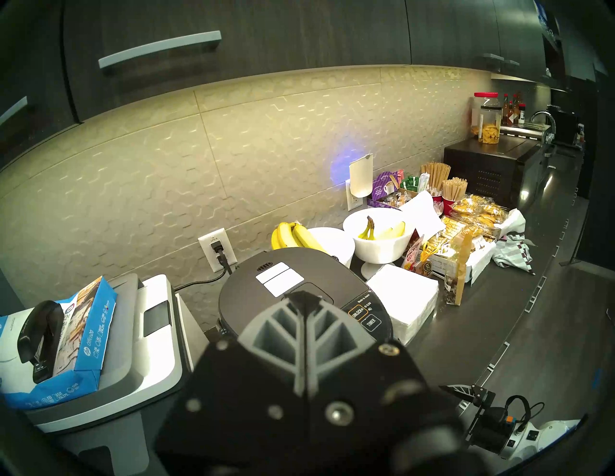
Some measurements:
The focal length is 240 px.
The distance from the camera to the spot at pixel (x=113, y=42) is 14.8 cm.
The distance between the lens and the spot at pixel (x=415, y=127) is 91.1 cm.
Of the spot at pixel (x=495, y=86) and the spot at pixel (x=215, y=92), the one sitting further away is the spot at pixel (x=495, y=86).
Measured from the camera, the spot at pixel (x=152, y=193) is 51.7 cm away.
A string stretched from the spot at pixel (x=152, y=193) to the spot at pixel (x=215, y=92) would measure 28.0 cm.
The estimated depth of the spot at pixel (x=480, y=224) from the camera is 77.4 cm.
Seen from the camera, the spot at pixel (x=328, y=187) lies at a depth of 79.0 cm.
